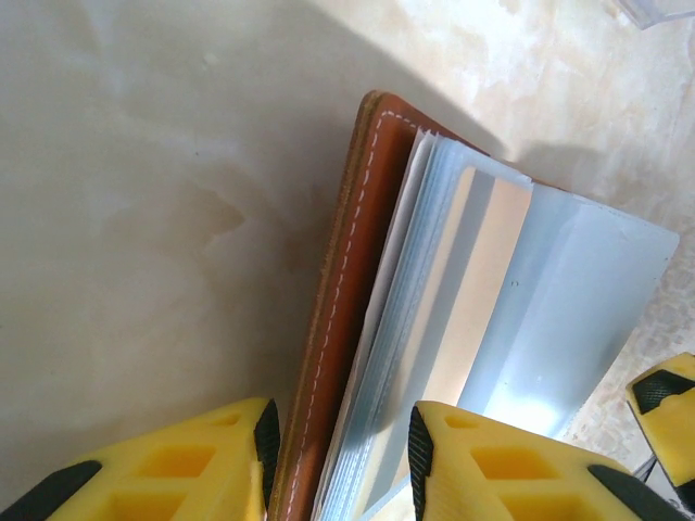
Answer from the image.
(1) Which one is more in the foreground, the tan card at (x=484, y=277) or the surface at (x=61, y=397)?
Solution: the surface at (x=61, y=397)
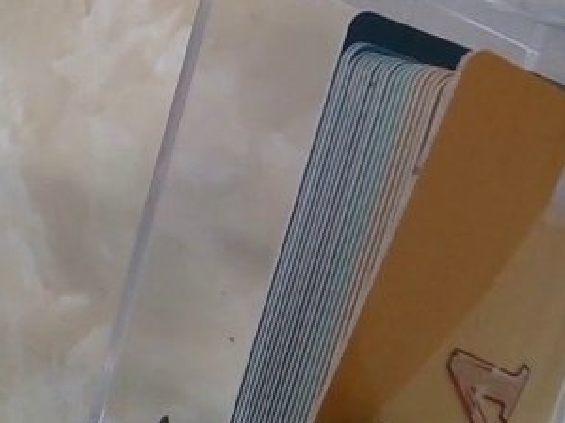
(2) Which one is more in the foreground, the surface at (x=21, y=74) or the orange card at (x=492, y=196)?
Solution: the orange card at (x=492, y=196)
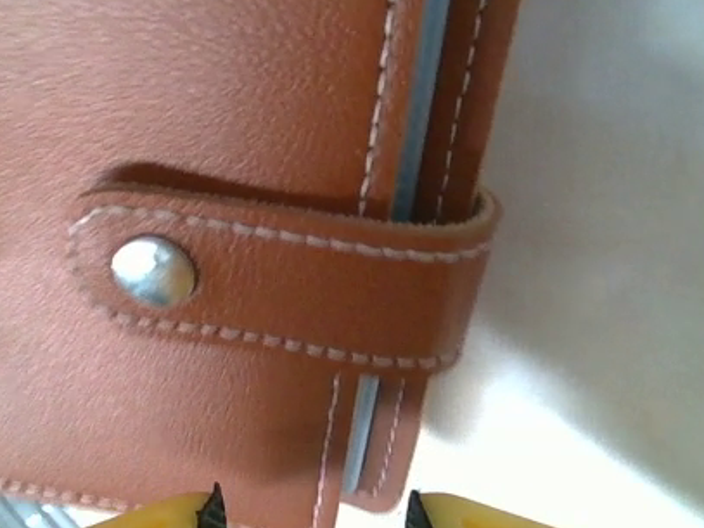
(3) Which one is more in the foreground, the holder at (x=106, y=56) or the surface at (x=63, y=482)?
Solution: the holder at (x=106, y=56)
